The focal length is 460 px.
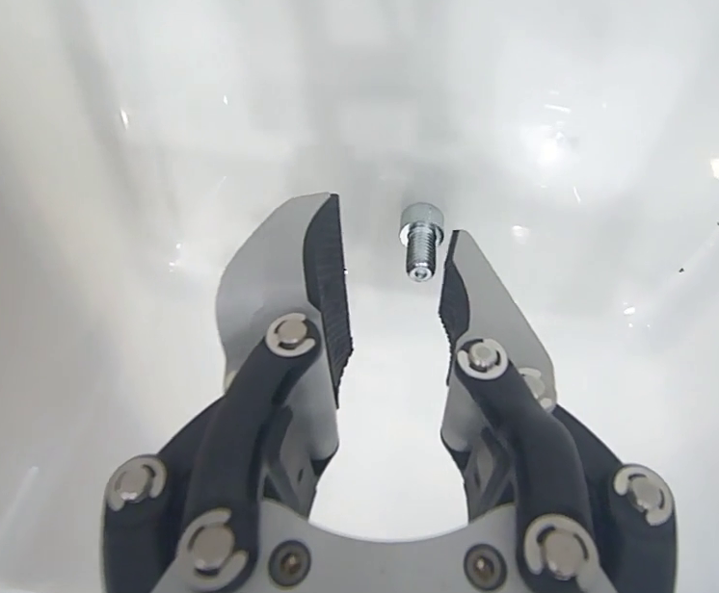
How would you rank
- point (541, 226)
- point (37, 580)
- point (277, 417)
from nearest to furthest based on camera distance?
point (277, 417) < point (37, 580) < point (541, 226)

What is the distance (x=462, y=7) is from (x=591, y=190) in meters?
0.060

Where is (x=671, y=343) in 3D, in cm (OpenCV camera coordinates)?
(10.7, 1.7, 15.3)

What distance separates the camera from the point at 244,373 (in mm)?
84

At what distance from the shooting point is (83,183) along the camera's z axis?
13.4cm

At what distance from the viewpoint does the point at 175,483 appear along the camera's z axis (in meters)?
0.077

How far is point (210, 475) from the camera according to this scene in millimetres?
71

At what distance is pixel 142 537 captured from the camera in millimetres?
70

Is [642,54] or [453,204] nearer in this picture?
[642,54]

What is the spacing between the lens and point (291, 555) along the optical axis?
6.6cm

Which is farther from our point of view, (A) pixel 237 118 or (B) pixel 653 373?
(B) pixel 653 373

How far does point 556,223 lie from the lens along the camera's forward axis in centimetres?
12.7

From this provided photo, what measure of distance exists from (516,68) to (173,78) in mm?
79

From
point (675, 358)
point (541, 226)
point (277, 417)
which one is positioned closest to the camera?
point (277, 417)

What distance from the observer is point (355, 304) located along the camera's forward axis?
161 millimetres

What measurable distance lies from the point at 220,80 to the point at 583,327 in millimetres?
139

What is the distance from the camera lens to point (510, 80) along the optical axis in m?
0.097

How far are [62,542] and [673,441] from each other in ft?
0.533

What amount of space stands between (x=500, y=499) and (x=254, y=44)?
10.1 centimetres

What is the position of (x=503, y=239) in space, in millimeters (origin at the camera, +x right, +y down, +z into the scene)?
(42, -17, 133)

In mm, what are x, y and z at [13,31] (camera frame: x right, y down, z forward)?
(-81, -61, 101)

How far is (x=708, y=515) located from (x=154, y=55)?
0.599 ft

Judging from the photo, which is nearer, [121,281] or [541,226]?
[541,226]
